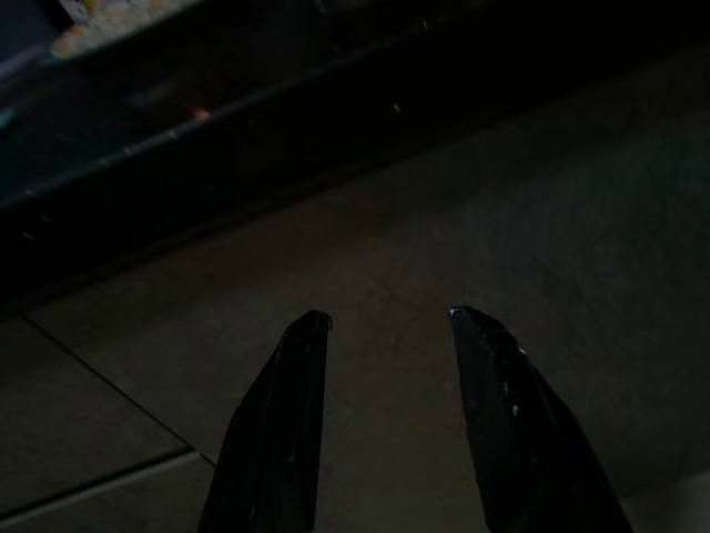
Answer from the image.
(1) Q: distance between the spot at (528, 152) and the spot at (508, 120)? I need it in inches. Just the number.
Solution: 1.0
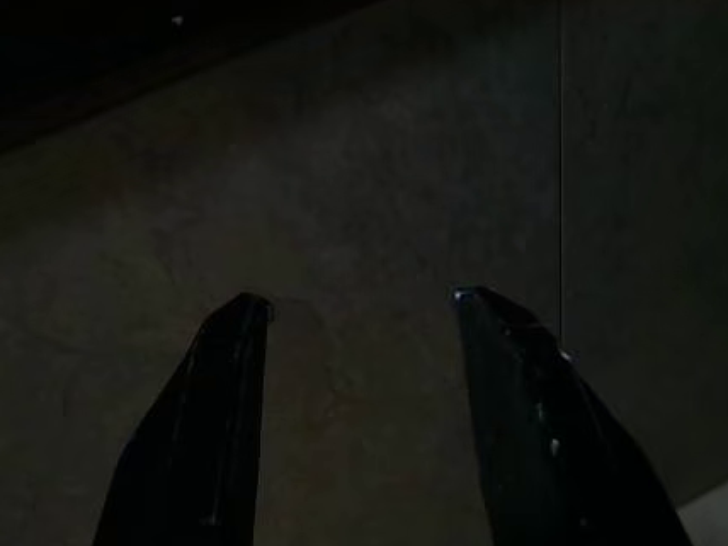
(2) Q: distance between the spot at (415, 26) and the spot at (648, 198)? I need it in inches. Just the number.
Solution: 8.8
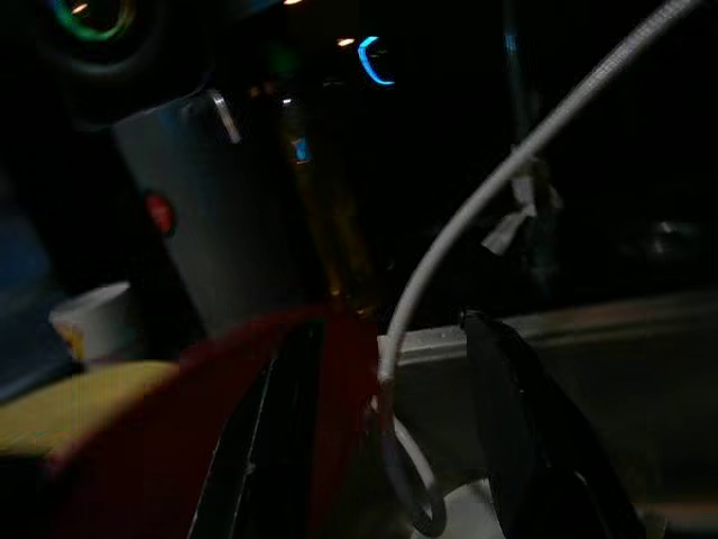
(3) Q: distance between the spot at (176, 98) and the spot at (548, 177)? I need it in inches. Just the number.
Solution: 11.9
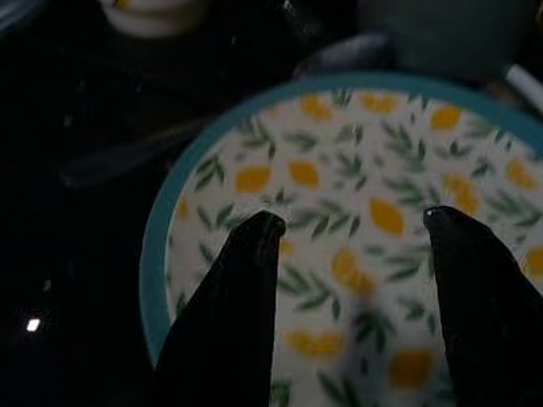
(4) Q: distance between the spot at (454, 76) and the spot at (365, 4)? I need it in inches. Just the number.
Solution: 2.8
